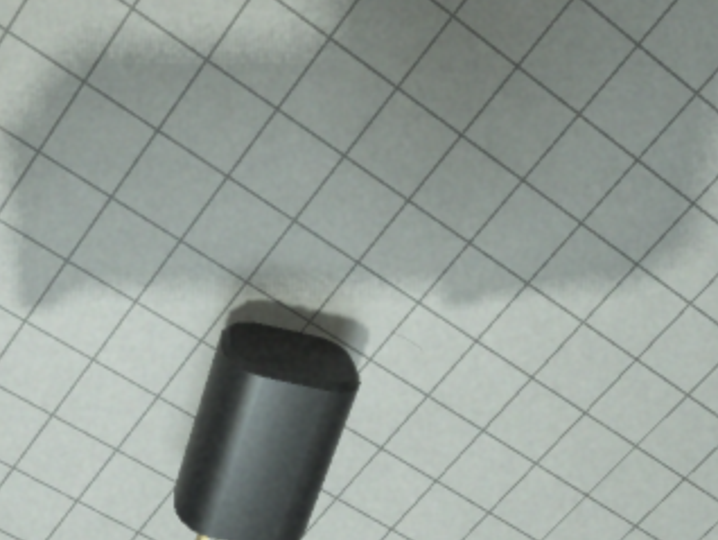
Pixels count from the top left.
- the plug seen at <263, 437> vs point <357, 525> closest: plug seen at <263, 437>
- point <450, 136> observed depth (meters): 0.195
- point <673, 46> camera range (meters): 0.196
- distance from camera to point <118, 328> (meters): 0.199
